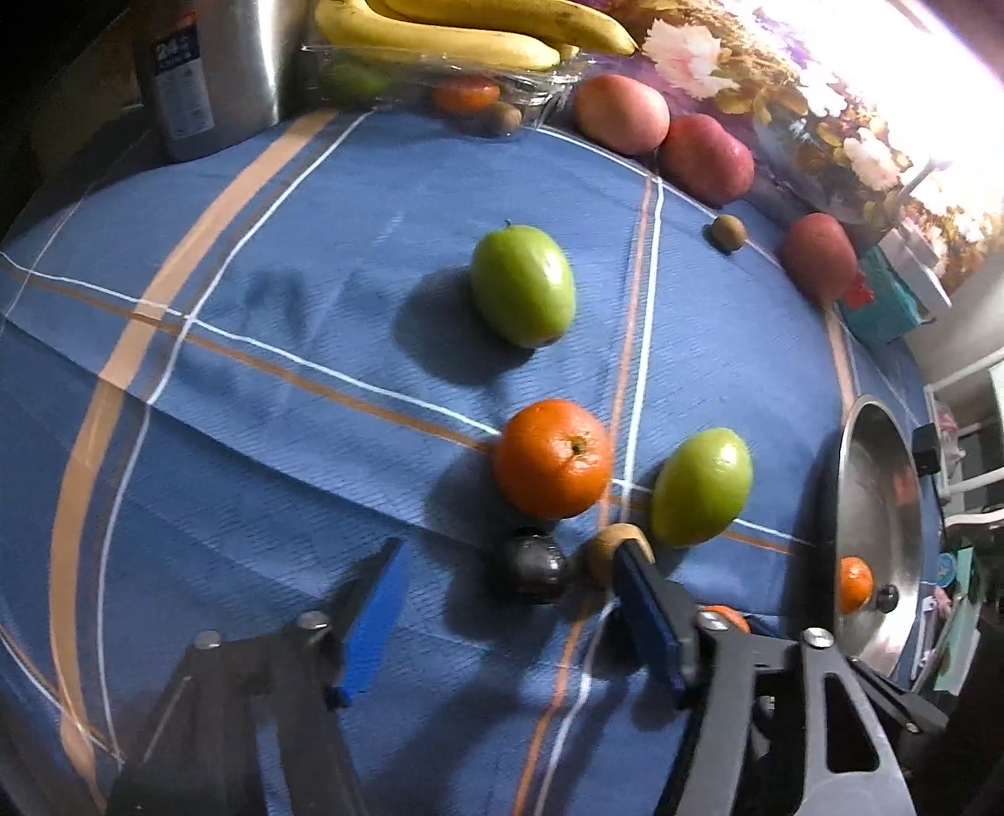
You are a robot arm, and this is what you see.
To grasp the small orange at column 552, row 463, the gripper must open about 37 millimetres.
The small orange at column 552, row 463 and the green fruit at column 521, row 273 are 67 millimetres apart.
